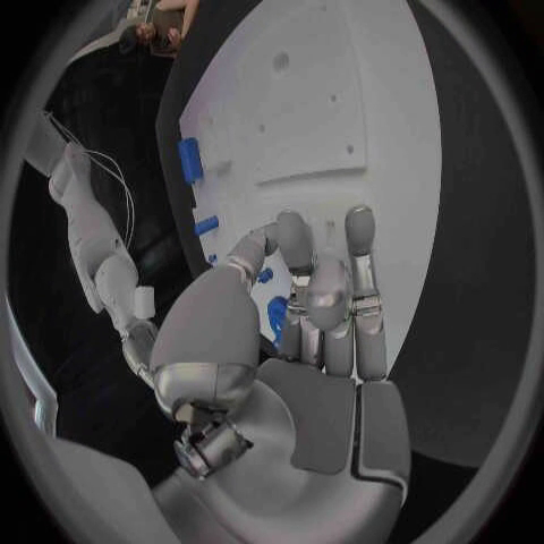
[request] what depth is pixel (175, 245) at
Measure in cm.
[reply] about 104.3 cm
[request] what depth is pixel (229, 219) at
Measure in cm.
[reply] about 21.0 cm
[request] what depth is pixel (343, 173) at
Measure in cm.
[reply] about 9.7 cm
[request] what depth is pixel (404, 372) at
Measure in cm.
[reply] about 11.4 cm
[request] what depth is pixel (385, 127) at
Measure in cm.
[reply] about 6.5 cm
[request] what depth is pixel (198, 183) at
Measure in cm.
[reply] about 24.7 cm
